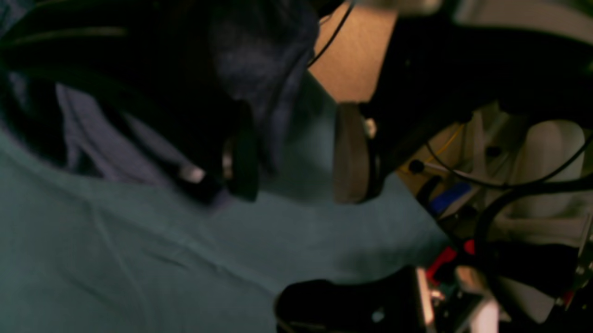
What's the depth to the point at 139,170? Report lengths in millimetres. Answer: Looks like 172 mm.
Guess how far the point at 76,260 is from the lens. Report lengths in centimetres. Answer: 17.5 cm or so.
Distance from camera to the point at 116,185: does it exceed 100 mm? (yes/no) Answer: Yes.
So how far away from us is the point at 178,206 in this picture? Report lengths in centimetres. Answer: Around 19.5 cm.
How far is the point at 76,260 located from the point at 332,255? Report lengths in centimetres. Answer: Looks like 21.7 cm.
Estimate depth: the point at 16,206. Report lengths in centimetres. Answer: Roughly 15.4 cm.
